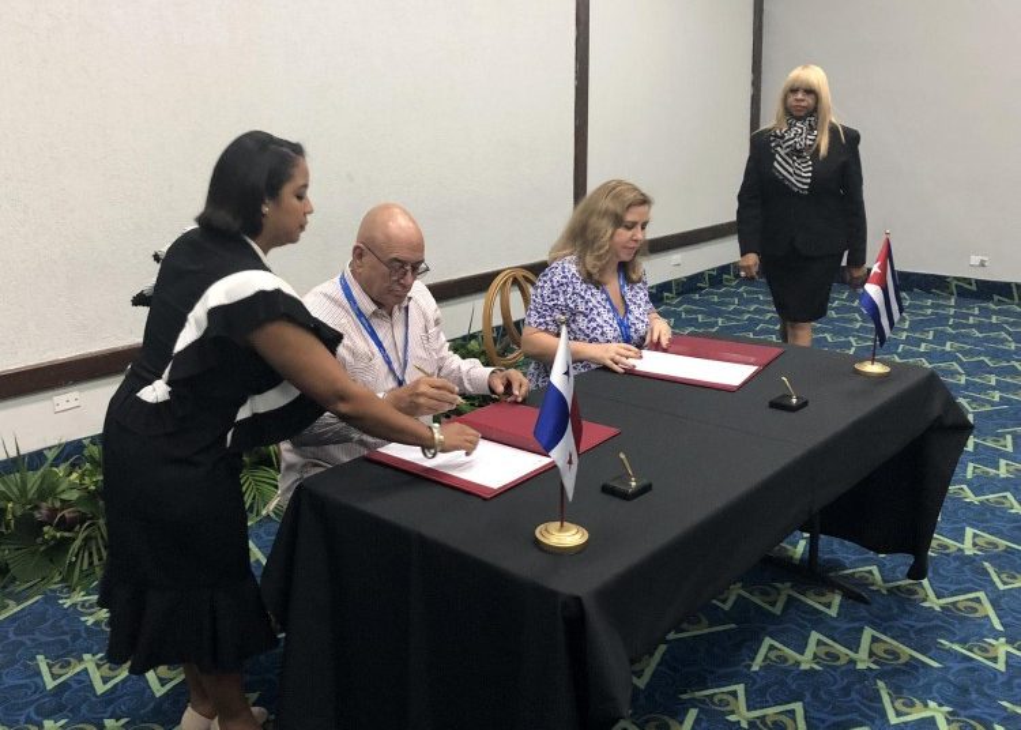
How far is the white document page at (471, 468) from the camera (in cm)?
176.4
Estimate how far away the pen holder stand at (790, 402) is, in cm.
210.7
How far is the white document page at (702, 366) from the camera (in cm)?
243.9
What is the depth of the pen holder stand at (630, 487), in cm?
162.2
